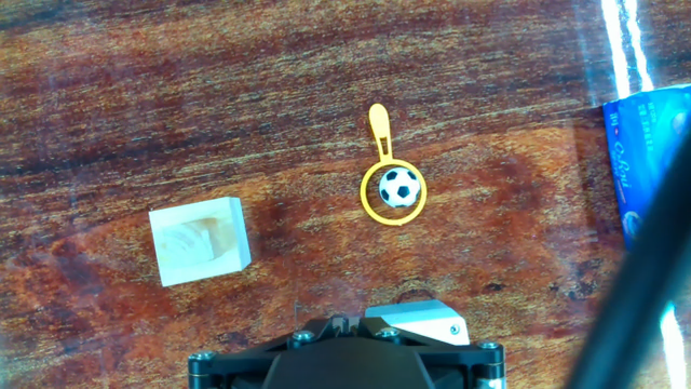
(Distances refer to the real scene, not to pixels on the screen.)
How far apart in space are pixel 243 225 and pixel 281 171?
5.7 centimetres

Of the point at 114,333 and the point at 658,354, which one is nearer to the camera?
the point at 114,333

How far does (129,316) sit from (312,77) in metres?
0.260

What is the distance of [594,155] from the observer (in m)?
0.450

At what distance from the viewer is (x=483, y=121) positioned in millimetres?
443

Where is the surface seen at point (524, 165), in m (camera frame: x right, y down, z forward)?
(0.159, -0.032, 0.445)

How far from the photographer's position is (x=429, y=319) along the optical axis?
1.184 feet

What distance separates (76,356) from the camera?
1.367 feet

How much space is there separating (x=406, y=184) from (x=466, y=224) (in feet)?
0.254

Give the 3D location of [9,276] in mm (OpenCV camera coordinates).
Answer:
(-288, 63, 412)

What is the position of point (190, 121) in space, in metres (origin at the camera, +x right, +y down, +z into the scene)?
(-0.138, -0.069, 0.423)

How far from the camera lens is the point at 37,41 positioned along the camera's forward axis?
41.5 cm

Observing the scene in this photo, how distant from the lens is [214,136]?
0.425 metres

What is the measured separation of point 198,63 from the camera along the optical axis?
16.70 inches

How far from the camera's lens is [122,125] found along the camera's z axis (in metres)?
0.419

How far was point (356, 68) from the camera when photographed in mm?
435

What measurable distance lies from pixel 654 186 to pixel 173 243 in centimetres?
38.7

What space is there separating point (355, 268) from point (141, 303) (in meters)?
0.186

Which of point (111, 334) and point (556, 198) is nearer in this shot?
point (111, 334)

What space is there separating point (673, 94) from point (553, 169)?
0.109m

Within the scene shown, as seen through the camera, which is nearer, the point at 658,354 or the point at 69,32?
the point at 69,32
